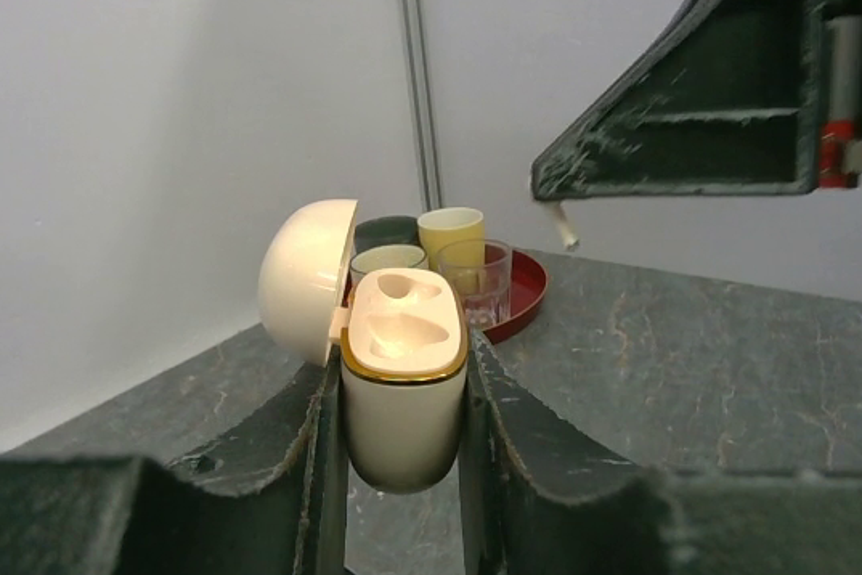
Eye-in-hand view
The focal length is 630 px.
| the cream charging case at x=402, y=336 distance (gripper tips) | 2.9 cm |
